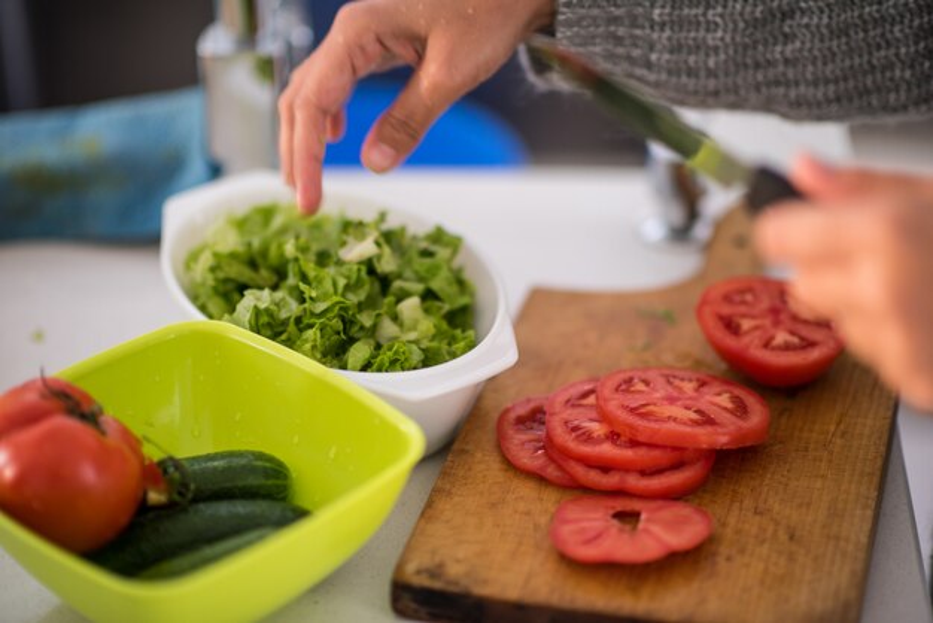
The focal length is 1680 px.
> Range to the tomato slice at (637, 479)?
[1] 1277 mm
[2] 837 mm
2
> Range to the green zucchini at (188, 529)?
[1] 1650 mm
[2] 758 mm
2
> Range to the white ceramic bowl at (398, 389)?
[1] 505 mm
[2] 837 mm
2
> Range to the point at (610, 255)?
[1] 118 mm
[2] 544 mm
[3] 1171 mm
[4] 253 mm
3
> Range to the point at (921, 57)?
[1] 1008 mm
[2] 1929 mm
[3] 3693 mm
1
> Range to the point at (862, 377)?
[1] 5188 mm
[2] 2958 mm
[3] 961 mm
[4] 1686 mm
3
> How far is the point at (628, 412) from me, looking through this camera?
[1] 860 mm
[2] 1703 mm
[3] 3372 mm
1
